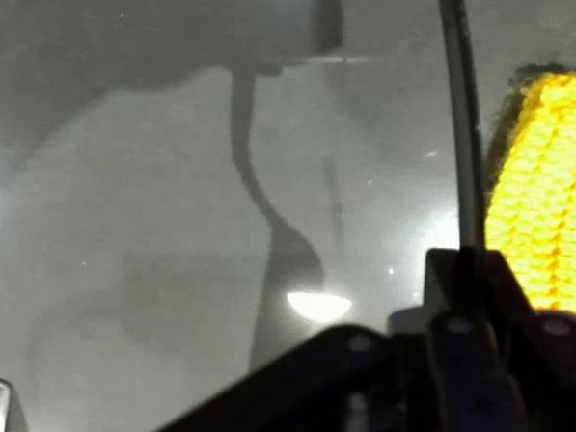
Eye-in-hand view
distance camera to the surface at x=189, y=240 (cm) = 36.3
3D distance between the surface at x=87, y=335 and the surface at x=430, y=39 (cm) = 22.9
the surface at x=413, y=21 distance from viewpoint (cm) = 33.8
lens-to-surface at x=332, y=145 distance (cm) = 35.0
